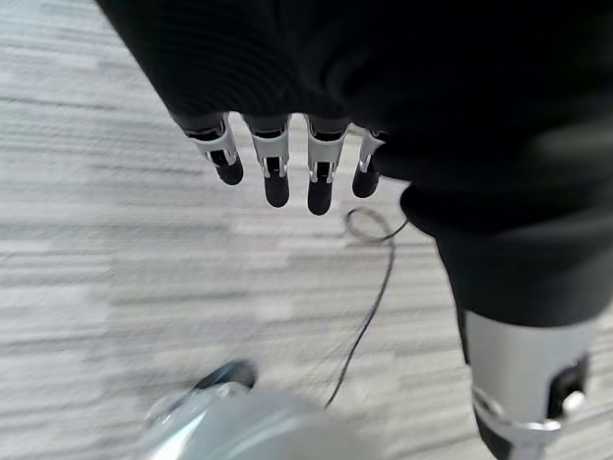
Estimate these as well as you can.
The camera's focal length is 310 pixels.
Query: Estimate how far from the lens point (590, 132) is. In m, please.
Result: 0.051 m
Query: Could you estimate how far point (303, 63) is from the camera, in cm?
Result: 6.7 cm
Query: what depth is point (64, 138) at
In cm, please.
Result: 58.5 cm
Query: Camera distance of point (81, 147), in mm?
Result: 588 mm
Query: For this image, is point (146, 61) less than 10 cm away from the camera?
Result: yep
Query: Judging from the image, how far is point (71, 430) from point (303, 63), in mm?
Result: 665 mm
